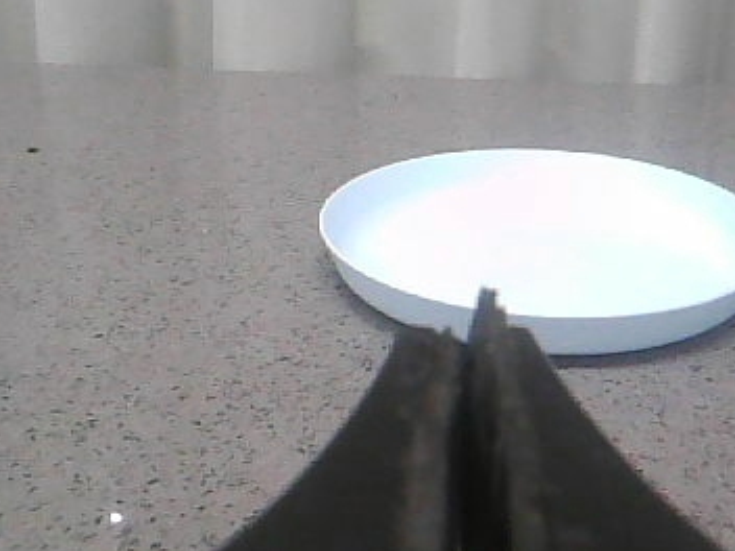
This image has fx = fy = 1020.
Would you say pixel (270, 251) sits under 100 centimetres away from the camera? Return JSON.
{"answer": true}
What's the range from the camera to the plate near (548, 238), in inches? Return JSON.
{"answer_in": 17.7}
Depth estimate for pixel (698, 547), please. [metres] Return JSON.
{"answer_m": 0.075}
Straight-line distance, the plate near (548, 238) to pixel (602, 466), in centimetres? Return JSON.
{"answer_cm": 36.8}
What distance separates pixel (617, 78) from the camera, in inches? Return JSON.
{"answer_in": 29.1}
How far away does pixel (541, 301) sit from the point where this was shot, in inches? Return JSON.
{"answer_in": 15.3}
